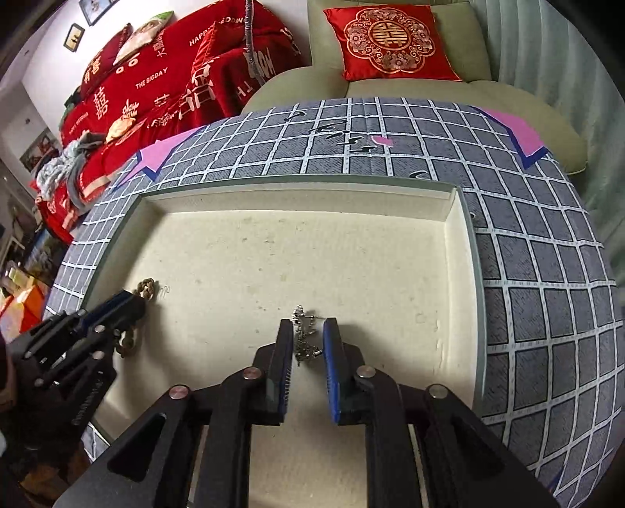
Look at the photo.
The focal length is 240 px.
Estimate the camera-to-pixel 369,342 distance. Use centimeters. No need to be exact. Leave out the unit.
12

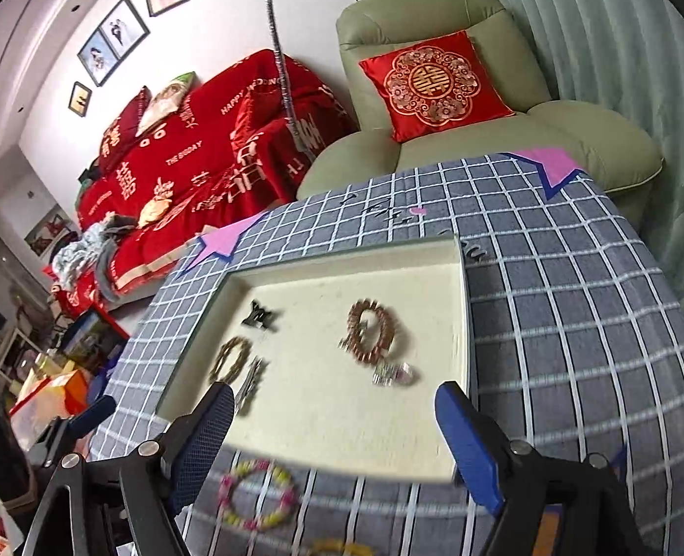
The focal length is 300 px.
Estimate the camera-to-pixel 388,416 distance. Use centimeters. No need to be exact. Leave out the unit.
20

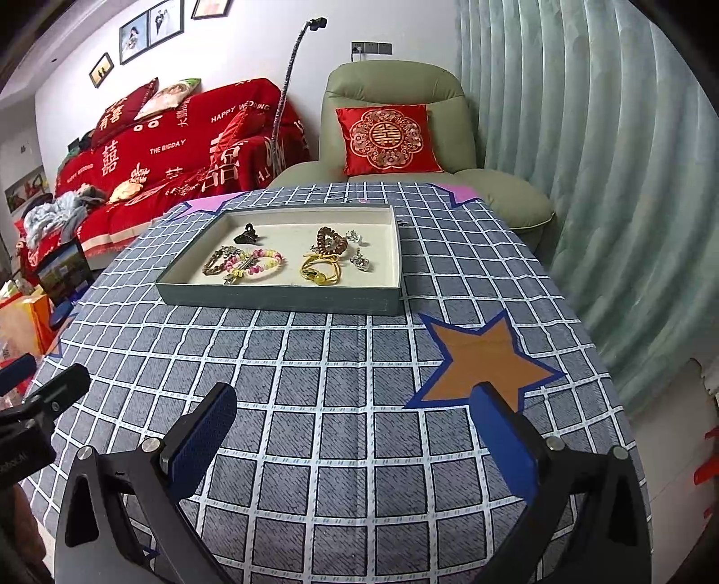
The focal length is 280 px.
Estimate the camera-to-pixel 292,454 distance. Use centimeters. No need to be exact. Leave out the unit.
17

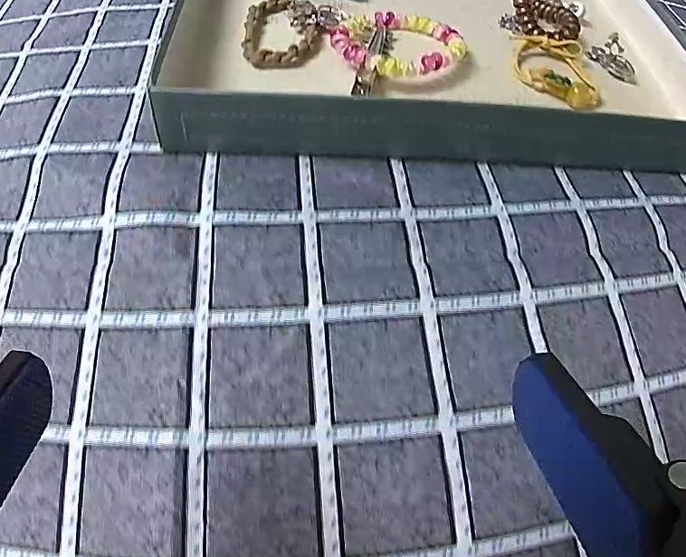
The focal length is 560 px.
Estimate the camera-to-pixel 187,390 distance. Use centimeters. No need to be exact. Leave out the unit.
17

